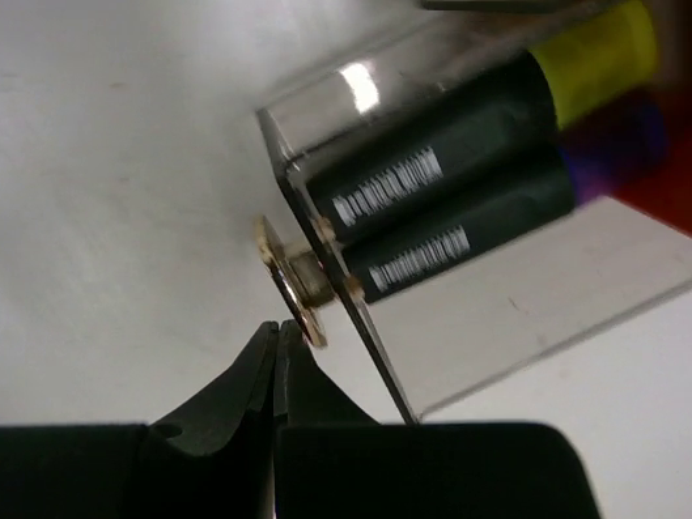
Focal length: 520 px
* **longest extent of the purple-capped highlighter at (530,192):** 4 inches
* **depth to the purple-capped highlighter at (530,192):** 6 inches
